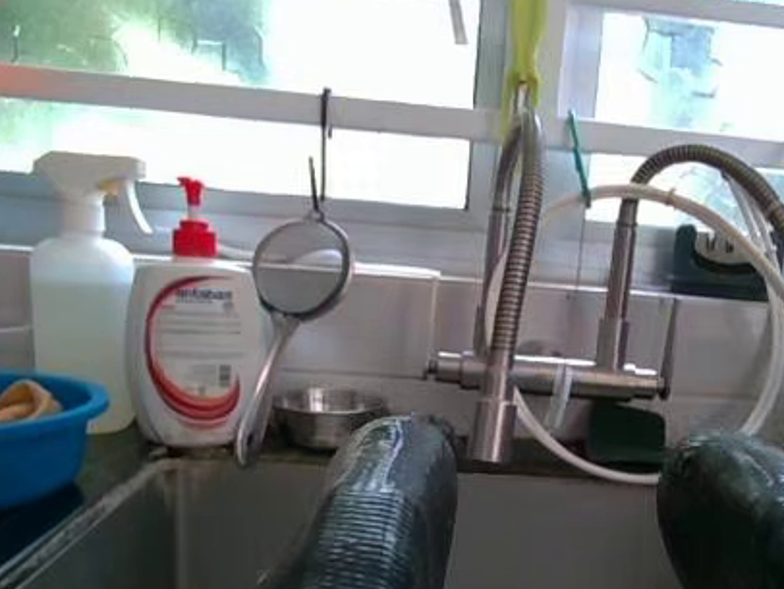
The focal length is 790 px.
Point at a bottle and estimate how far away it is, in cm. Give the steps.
Location: (197, 327)
Opposite edges: (196, 180), (196, 447)
Size in pixels = 447 - 180 = 267 px
Physical size: about 18.5 cm
Distance = focal length * physical size / size in pixels = 790 * 18.5 / 267 = 54.7 cm
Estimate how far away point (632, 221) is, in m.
0.571
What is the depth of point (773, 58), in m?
0.674
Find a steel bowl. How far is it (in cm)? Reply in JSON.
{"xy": [317, 416], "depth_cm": 56.1}
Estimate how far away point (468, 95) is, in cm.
66.4
